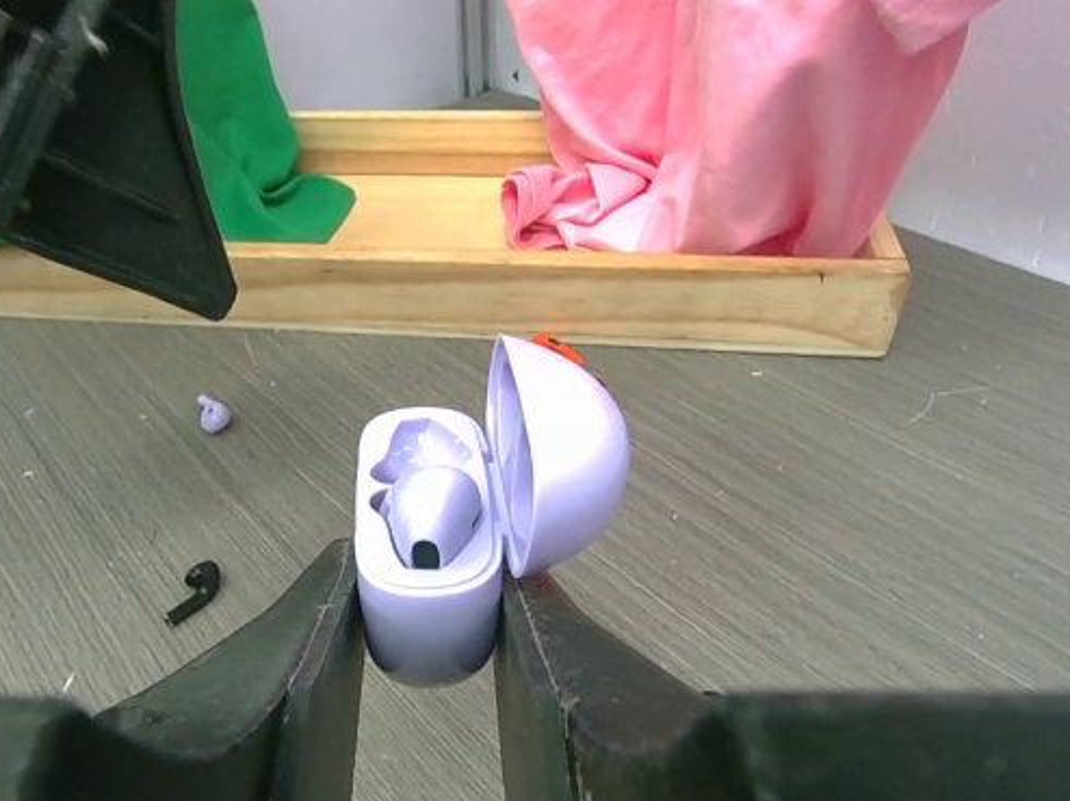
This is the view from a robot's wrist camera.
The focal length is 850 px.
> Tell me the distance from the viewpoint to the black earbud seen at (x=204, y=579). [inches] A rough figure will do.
14 inches
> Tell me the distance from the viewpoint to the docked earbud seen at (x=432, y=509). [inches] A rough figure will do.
5 inches
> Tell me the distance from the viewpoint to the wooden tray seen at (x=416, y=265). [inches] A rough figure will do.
19 inches
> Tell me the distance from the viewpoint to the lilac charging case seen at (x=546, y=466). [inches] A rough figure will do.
4 inches
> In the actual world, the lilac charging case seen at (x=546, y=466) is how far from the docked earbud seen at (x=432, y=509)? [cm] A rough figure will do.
2 centimeters
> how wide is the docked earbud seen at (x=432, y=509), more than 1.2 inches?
no
